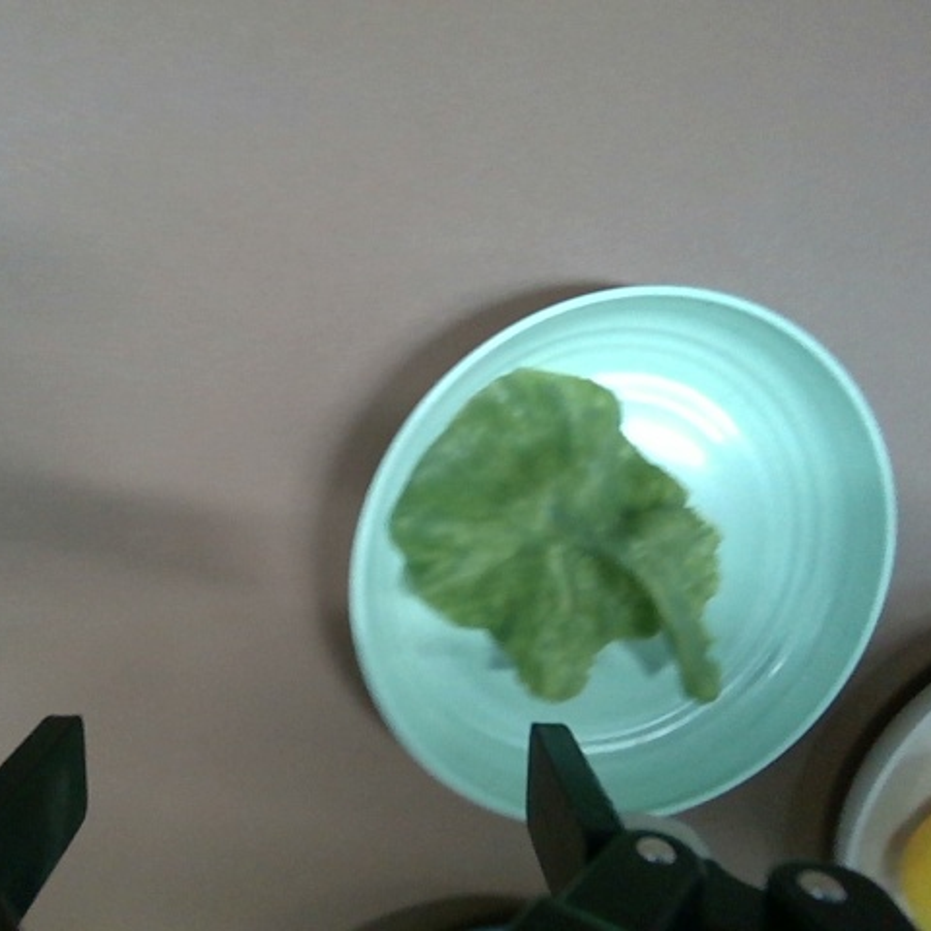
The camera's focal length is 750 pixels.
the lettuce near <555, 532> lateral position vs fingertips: Right 78 mm
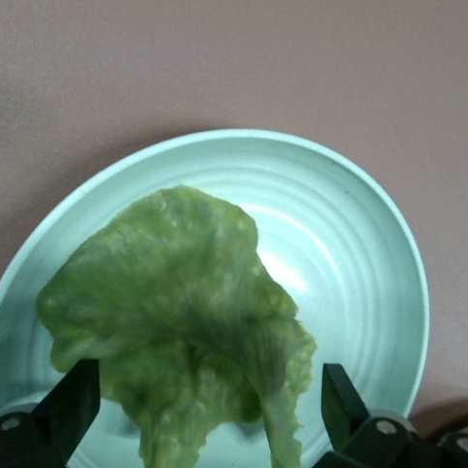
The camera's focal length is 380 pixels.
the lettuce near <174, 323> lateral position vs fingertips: Left 14 mm
